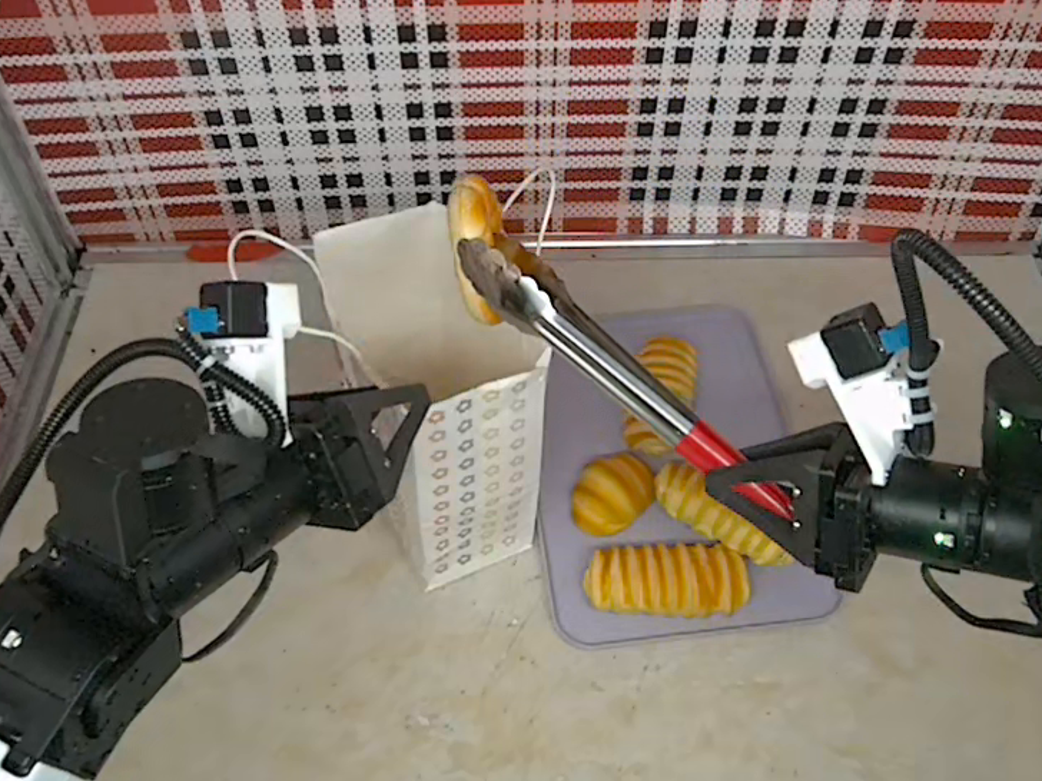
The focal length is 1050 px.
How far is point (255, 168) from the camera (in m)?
1.201
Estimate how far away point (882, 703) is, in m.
0.899
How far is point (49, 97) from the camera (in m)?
1.105
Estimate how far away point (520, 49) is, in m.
1.079
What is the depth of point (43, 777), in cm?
44.1
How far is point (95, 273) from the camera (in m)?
1.220
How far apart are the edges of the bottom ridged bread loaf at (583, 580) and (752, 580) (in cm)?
14.9
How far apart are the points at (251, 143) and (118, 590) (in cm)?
77.3
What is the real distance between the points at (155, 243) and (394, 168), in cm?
31.2
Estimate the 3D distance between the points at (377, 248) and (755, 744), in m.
0.518
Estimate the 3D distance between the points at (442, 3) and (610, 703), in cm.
67.7
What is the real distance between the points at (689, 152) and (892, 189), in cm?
24.7
